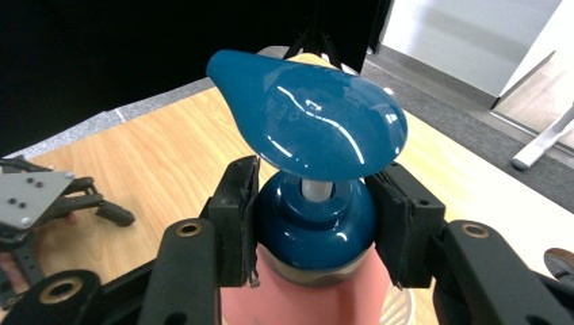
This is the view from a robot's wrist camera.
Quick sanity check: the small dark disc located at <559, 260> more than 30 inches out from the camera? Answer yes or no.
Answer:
No.
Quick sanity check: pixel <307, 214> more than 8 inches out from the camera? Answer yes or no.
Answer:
No.
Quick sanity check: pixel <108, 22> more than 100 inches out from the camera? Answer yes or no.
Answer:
No.
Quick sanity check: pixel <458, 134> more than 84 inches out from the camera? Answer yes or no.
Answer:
No.
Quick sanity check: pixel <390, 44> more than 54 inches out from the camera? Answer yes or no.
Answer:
Yes.
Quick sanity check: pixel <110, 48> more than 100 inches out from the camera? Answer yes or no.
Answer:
No.
